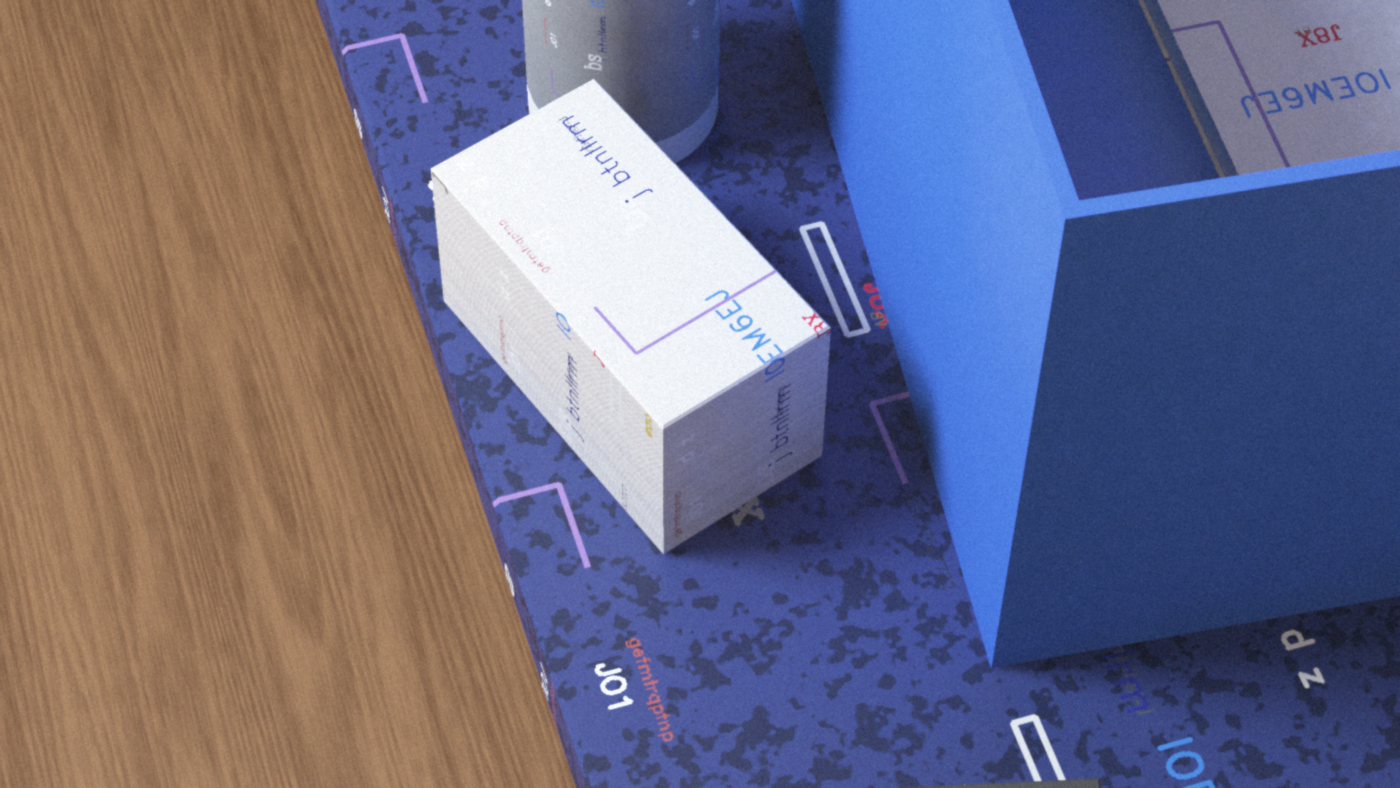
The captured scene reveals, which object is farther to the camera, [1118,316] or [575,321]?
[575,321]

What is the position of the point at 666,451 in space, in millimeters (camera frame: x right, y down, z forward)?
(-10, 17, 931)

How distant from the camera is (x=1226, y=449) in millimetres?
878

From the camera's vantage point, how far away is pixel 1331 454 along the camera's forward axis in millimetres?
892

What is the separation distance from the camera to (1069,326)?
81.3 centimetres

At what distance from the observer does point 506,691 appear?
2015 millimetres

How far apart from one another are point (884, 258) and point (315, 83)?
135.2 centimetres

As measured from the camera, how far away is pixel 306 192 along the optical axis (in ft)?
7.388

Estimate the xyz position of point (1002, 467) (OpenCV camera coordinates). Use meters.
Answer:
(0.086, 0.021, 0.892)

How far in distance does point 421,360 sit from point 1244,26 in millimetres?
1156

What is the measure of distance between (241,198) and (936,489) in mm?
1331

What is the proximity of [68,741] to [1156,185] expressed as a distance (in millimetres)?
1124

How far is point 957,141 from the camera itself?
0.881m

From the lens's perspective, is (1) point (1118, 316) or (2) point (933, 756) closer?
(1) point (1118, 316)

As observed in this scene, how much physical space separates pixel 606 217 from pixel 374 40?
174mm

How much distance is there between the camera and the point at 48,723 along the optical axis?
6.559 feet

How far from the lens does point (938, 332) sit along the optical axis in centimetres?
95.0

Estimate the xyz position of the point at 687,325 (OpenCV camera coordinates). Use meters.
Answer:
(-0.004, -0.021, 0.941)

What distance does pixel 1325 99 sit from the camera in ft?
3.482

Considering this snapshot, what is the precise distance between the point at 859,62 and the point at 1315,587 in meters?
0.221
